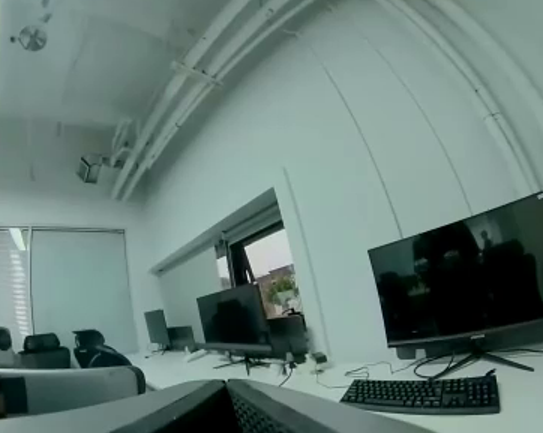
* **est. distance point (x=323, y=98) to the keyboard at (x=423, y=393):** 4.6 feet
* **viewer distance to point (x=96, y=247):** 7.4 feet
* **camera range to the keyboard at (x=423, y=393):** 1.5 feet
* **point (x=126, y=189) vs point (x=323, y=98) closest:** point (x=323, y=98)
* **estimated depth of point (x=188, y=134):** 7.4 feet
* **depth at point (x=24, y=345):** 3.4 feet
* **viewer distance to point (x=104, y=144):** 9.2 feet
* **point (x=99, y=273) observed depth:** 7.1 feet
